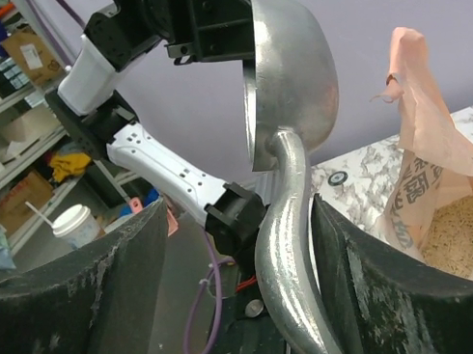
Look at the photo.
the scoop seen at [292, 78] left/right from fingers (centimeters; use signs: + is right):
2.2
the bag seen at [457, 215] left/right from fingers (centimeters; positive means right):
23.6
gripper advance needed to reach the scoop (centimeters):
4.6
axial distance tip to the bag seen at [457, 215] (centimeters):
14.3
